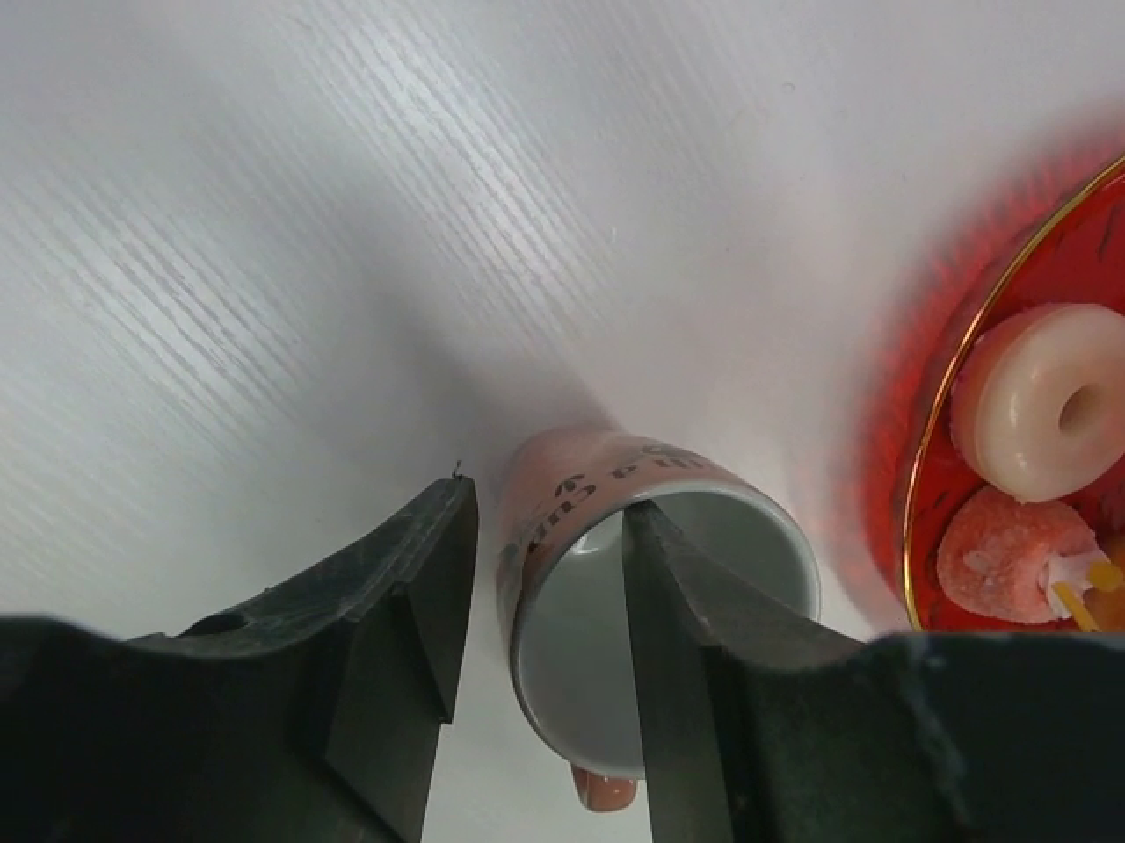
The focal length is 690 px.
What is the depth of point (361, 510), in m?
0.209
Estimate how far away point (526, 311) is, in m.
0.204
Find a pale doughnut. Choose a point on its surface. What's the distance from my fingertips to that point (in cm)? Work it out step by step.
Where the fingertips would meet: at (548, 503), depth ~ 15.0 cm
Pale doughnut: at (1037, 404), depth ~ 22.2 cm
Forward = object depth - fingertip depth = 22.2 - 15.0 = 7.2 cm
Right of the fingertips ~ 15.8 cm
Down from the fingertips ~ -2.4 cm
Total distance = sqrt(forward**2 + right**2 + down**2) = sqrt(7.2**2 + 15.8**2 + (-2.4)**2) = 17.5 cm
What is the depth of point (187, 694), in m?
0.043
